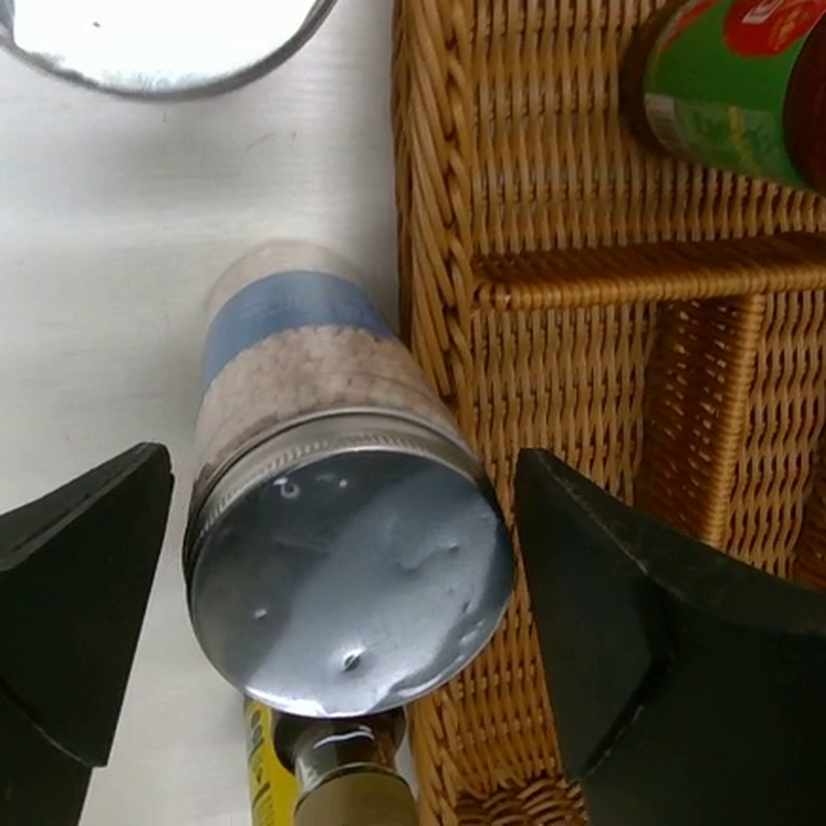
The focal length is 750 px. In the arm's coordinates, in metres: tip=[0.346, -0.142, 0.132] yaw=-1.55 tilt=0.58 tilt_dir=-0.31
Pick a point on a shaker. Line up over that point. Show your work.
Shaker: at (352, 571)
Spot straight below the gripper: (339, 462)
Gap right in the picture ≈ -0.003 m
Gap up in the picture ≈ -0.004 m
Picture right, in the arm's axes = (cos(yaw), sin(yaw)) = (cos(-1.55), sin(-1.55)) = (0.021, -1.000)
Picture up, in the arm's axes = (-sin(yaw), cos(yaw)) = (1.000, 0.021)
Move = gap right × picture right + gap up × picture up = -0.003 × (0.021, -1.000) + (-0.004) × (1.000, 0.021) = (-0.004, 0.003) m
Goal = tip + move = (0.346, -0.142) + (-0.004, 0.003) = (0.342, -0.139) m
Length of the move = √((-0.004)² + 0.003²) = 0.005 m
Lined up to begin with (within 0.02 m)? 0.005 < 0.02, so yes
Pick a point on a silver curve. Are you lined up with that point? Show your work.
Silver curve: at (135, 4)
Spot straight below the gripper: (339, 462)
Gap right in the picture ≈ -0.029 m
Gap up in the picture ≈ 0.079 m
Picture right, in the arm's axes = (cos(yaw), sin(yaw)) = (cos(-1.55), sin(-1.55)) = (0.021, -1.000)
Picture up, in the arm's axes = (-sin(yaw), cos(yaw)) = (1.000, 0.021)
Move = gap right × picture right + gap up × picture up = -0.029 × (0.021, -1.000) + 0.079 × (1.000, 0.021) = (0.078, 0.031) m
Goal = tip + move = (0.346, -0.142) + (0.078, 0.031) = (0.424, -0.111) m
Length of the move = √(0.078² + 0.031²) = 0.084 m
Lined up (within 0.02 m)? 0.084 ≥ 0.02, so no
